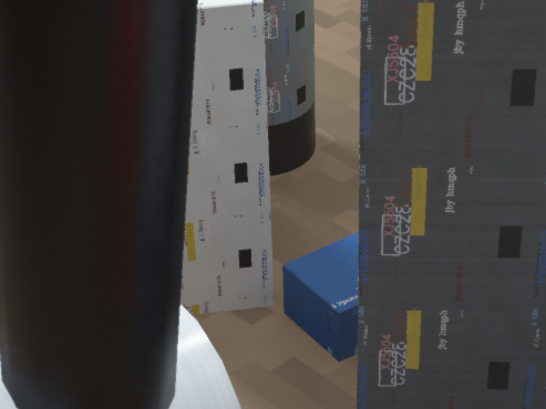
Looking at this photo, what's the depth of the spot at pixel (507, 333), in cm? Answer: 66.6
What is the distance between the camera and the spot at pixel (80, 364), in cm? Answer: 46.7
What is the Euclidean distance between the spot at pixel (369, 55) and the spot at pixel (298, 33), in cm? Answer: 34.4
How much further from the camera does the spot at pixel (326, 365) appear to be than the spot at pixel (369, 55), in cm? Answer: 23.1
